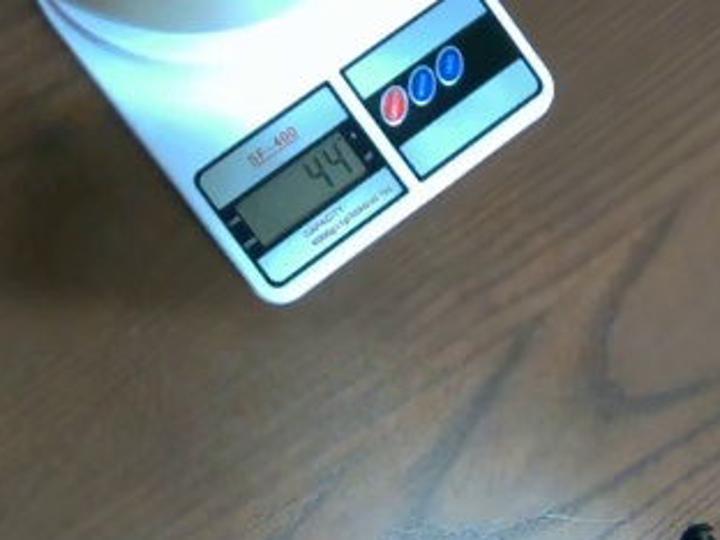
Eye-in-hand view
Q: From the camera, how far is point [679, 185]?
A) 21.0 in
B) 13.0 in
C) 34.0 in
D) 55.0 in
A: B
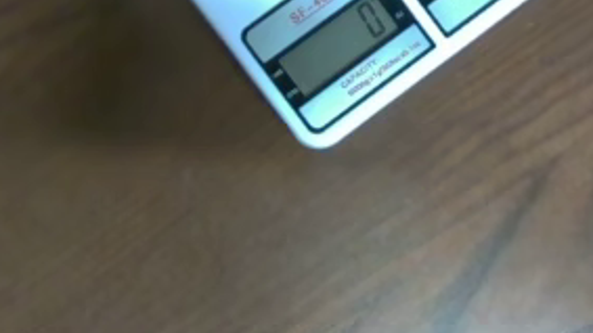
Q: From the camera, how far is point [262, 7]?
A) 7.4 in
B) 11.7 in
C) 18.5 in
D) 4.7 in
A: B
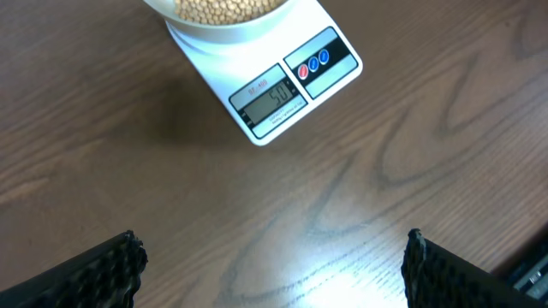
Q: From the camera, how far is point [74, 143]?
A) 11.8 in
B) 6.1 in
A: A
